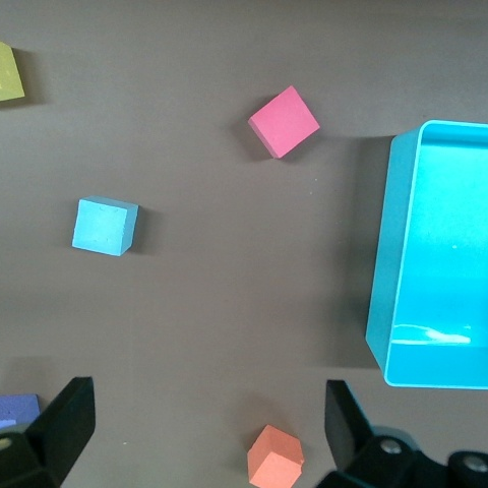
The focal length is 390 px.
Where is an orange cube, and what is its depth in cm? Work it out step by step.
Pixel: (276, 458)
Edges: (248, 456), (302, 456)
Apparent span = 302 - 248 = 54 px
Physical span ≈ 8.1 cm
Depth = focal length * physical span / apparent span = 390 * 8.1 / 54 = 58.5 cm
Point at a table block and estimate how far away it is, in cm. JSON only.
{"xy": [7, 411], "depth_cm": 54.6}
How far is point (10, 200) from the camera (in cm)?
52.9
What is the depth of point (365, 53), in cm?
50.1
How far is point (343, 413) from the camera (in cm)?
12.3
